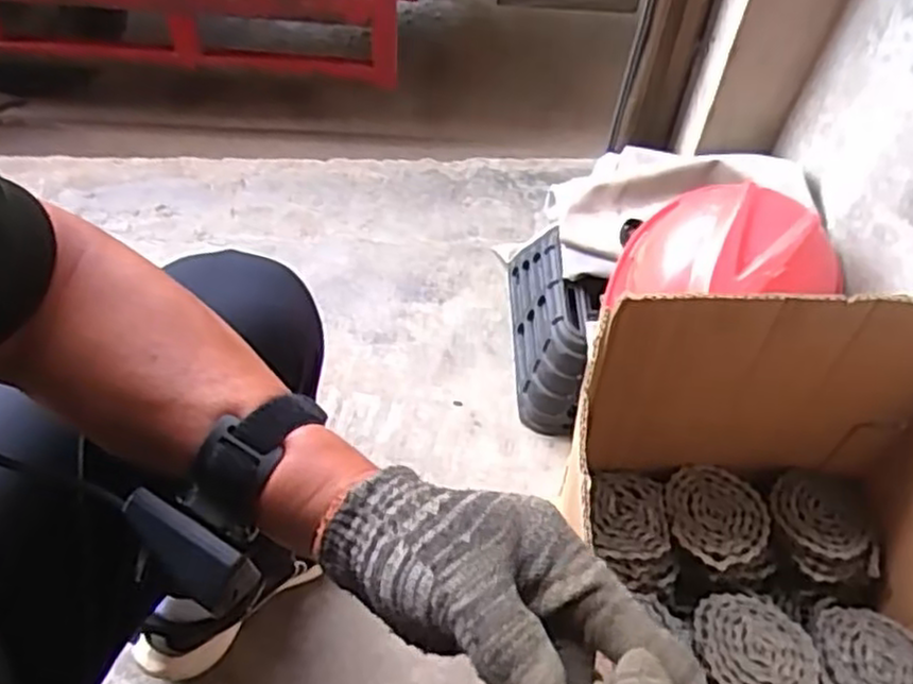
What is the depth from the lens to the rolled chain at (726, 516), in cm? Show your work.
Opposite edges: (715, 466), (715, 582)
Actual span parallel to the image plane ≈ 11.2 cm
Span in the image = 582 - 466 = 116 px
Focal length ≈ 770 px
Distance = focal length * actual span / span in the image = 770 * 11.2 / 116 = 74.3 cm
